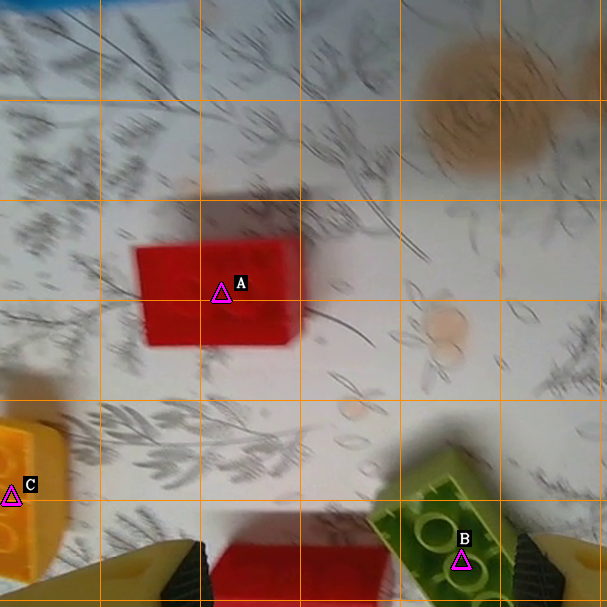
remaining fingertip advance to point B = 73mm.
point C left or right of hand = Left.
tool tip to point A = 106mm.
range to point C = 214mm.
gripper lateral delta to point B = 34mm right.
